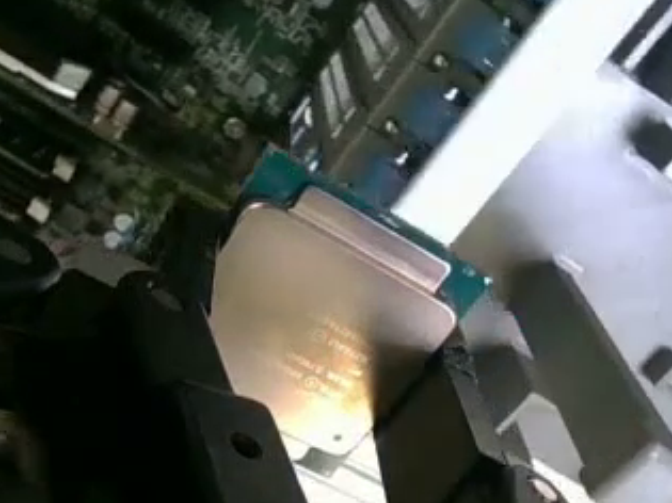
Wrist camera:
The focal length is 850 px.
Which is farther away in this picture, the spot at pixel <133, 282> or the spot at pixel <310, 237>?
Answer:
the spot at pixel <310, 237>
Give me the range from the camera to the spot at pixel <250, 350>.
Answer:
14.4 cm
Is the spot at pixel <385, 403> in excess of 8 cm from the lens? True or false?
Answer:
true
What's the distance between the spot at pixel <30, 188> and the spot at pixel <472, 320>?
Answer:
20.5 cm
I need to know which is nearer the camera, the spot at pixel <472, 320> or the spot at pixel <30, 188>.
Answer:
the spot at pixel <30, 188>
Distance of the spot at pixel <133, 282> relative to the spot at pixel <250, 350>?
Answer:
3.6 cm
Depth estimate for the spot at pixel <39, 448>, please.
Answer:
9.7 cm
Please compute the straight-line distance between the spot at pixel <310, 237> and the spot at pixel <385, 403>.
Answer:
3.5 cm
